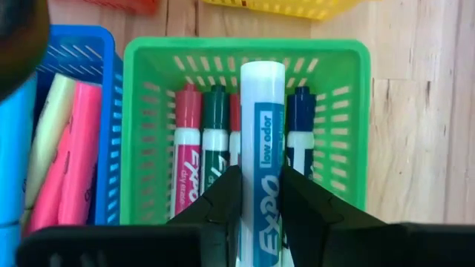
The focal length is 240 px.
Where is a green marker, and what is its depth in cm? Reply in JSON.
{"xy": [215, 147], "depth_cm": 14.9}
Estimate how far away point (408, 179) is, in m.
0.16
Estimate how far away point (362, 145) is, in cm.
10.7
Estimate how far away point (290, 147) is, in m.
0.14
